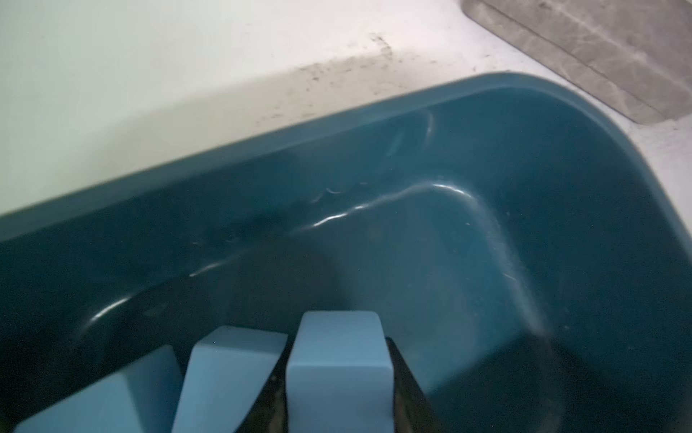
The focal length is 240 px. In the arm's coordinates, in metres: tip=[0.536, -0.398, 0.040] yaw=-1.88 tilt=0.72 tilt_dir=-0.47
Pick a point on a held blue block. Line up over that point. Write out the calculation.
Held blue block: pixel (339, 370)
Where the gripper would land: (342, 350)
Offset right in the picture ≈ -0.004 m
Offset up in the picture ≈ 0.002 m
Picture right, in the arm's axes = (cos(yaw), sin(yaw)) = (cos(-1.88), sin(-1.88)) = (-0.304, -0.953)
Picture up, in the arm's axes = (-sin(yaw), cos(yaw)) = (0.953, -0.304)
Move = offset right * picture right + offset up * picture up = -0.004 * (-0.304, -0.953) + 0.002 * (0.953, -0.304) = (0.003, 0.003) m
Goal = tip + move = (0.536, -0.398) + (0.003, 0.003) = (0.539, -0.395) m
Length of the move = sqrt(0.003^2 + 0.003^2) = 0.004 m
Lined up before the move (within 0.02 m)? 0.004 < 0.02, so yes
